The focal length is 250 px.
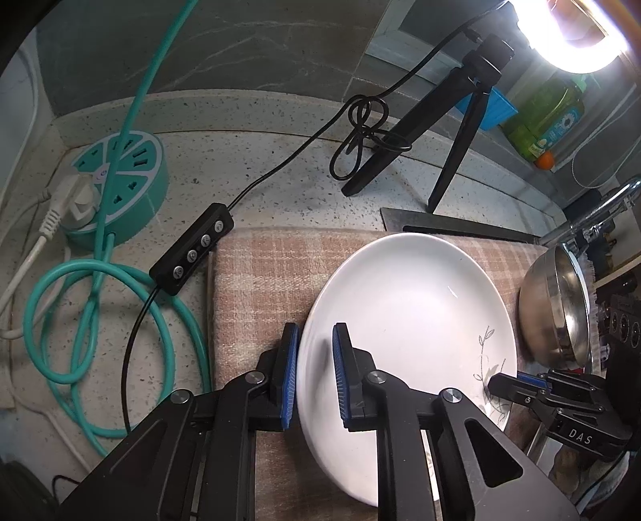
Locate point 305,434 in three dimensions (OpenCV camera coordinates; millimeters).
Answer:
(-5, 70, 85)

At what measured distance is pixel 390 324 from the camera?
14.7 cm

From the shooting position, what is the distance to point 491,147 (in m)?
0.282

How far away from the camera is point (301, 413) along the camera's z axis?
0.089 m

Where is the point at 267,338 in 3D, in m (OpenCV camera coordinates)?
(-0.026, 0.039, 0.127)

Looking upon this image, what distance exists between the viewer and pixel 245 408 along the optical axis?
62 millimetres

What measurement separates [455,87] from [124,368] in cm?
28.5

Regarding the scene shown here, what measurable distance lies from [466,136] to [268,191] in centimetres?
18.5

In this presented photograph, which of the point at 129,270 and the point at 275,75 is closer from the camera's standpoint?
the point at 129,270

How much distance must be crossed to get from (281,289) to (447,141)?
0.299 meters

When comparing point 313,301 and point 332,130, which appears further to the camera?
point 332,130

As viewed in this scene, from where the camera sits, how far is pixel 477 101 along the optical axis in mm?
130

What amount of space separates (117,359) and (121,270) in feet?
0.215

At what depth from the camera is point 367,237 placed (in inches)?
7.14

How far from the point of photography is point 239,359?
11.5cm

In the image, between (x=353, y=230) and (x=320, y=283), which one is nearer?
(x=320, y=283)

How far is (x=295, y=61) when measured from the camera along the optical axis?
17.2 centimetres
